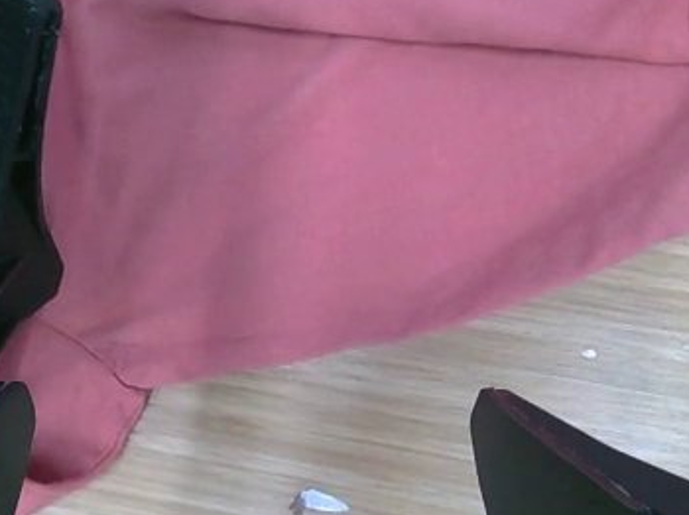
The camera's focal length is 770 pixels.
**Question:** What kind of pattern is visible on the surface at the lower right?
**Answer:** Streaky, wood-like grain

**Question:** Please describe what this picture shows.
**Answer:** A length of reddish-pink fabric lies on a light tabletop beside some tiny pale scraps, with dark objects at the edges of the view.

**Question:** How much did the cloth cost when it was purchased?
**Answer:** The price of the cloth cannot be determined from the photo.

**Question:** How far must the arm move sideways so the gripper is aligned with the small white scrap at (x=317, y=502)?
**Answer:** Should be 2.2 cm to the right.

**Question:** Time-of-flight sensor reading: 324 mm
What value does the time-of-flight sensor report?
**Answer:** 324 mm

**Question:** Forward gap along the tool axis between gripper tips and the small white scrap at (x=317, y=502)?
**Answer:** About 4.1 cm along the axis.

